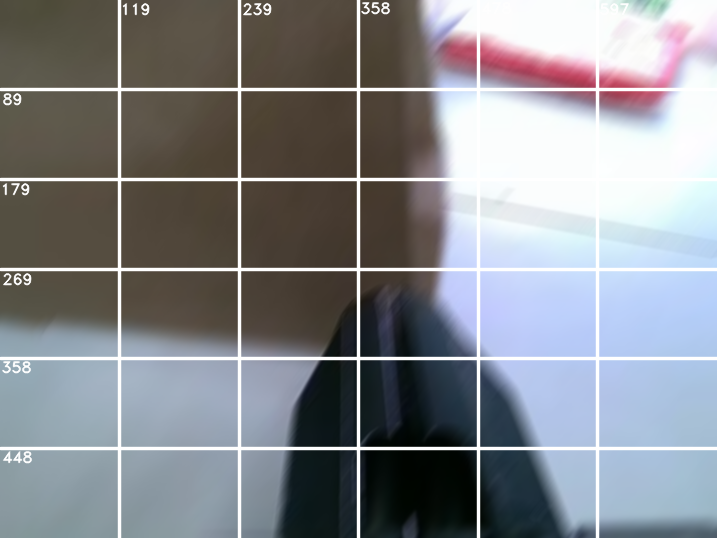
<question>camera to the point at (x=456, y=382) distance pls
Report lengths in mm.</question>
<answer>68 mm.</answer>
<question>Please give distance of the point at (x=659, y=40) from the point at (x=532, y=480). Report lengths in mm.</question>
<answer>513 mm.</answer>
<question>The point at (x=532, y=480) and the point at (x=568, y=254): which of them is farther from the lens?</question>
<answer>The point at (x=568, y=254).</answer>
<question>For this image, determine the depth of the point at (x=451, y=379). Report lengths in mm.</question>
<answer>68 mm.</answer>
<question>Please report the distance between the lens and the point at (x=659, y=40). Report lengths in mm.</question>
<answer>442 mm.</answer>
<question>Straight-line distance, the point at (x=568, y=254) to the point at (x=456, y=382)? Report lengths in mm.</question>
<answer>211 mm.</answer>
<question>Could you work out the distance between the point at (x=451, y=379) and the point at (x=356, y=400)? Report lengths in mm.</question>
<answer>14 mm.</answer>
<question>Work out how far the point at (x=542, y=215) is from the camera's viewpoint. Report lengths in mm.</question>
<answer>278 mm.</answer>
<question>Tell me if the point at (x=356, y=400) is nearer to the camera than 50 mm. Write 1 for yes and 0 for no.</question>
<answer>0</answer>
